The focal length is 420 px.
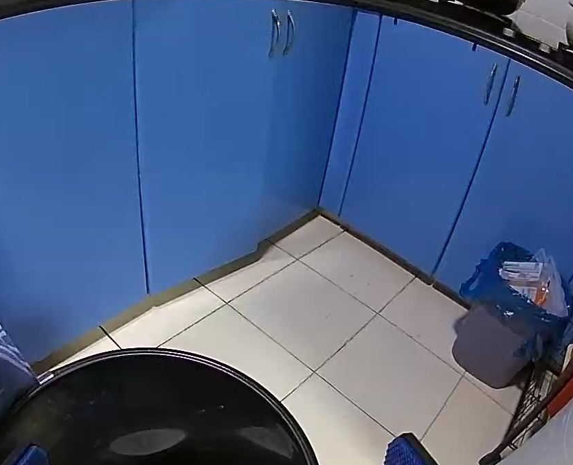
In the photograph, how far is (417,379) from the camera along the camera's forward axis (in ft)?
3.192

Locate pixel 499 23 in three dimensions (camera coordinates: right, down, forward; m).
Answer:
(0.647, -0.649, 1.034)

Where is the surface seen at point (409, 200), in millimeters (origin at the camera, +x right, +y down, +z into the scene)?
(367, -104, 1233)

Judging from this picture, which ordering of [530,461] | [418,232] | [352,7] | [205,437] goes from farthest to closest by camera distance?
1. [418,232]
2. [352,7]
3. [530,461]
4. [205,437]

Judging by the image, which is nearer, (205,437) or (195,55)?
(205,437)

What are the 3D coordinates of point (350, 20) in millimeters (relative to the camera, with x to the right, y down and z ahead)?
(199, -613, 1098)

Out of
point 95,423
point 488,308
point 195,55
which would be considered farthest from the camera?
point 488,308

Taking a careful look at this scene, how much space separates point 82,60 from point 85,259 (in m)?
0.400

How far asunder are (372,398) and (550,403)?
0.418 m

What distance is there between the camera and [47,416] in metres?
0.248

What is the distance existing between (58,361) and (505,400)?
1.131m

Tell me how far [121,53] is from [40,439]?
2.023ft

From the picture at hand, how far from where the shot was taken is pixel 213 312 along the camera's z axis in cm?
104.3

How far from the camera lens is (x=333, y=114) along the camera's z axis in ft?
4.133

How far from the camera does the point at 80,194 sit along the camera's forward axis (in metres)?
0.704

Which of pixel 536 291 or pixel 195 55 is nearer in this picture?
pixel 195 55

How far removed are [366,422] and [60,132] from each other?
83.5 cm

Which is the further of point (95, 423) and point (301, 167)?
point (301, 167)

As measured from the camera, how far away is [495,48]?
88.9 centimetres

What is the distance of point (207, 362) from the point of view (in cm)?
27.8

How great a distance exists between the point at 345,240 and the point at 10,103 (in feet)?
3.587

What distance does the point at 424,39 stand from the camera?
100.6cm

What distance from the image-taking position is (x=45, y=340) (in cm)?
76.9
